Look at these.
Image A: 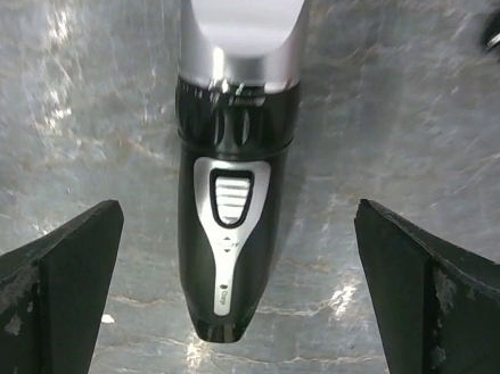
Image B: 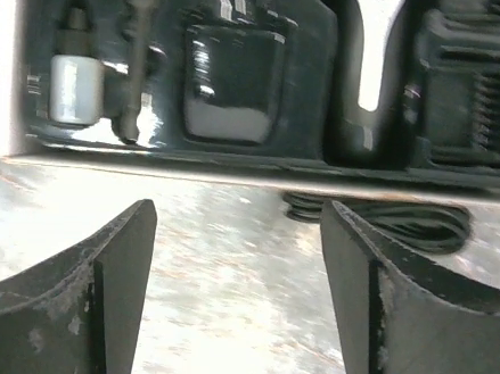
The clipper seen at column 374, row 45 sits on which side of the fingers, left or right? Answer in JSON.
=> {"estimate": "right"}
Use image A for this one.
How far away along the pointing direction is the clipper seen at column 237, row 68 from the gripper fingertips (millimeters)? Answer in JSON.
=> {"estimate_mm": 19}
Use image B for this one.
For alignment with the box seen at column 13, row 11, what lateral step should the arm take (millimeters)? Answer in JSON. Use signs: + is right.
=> {"right_mm": -101}
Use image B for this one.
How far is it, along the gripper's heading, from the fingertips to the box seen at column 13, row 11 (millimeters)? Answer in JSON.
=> {"estimate_mm": 96}
